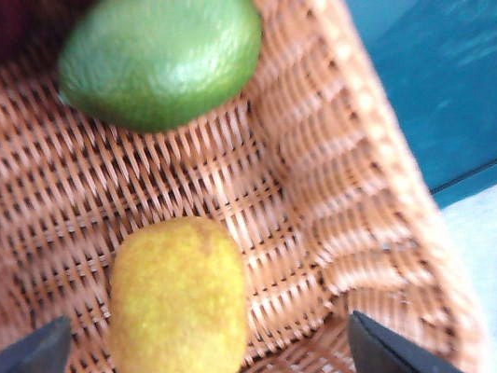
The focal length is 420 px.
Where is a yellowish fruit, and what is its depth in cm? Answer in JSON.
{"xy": [178, 306], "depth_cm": 15.0}
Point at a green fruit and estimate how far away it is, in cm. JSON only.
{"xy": [159, 61], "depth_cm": 15.3}
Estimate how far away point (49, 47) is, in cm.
19.6
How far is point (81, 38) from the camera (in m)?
0.155
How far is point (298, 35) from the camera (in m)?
0.164
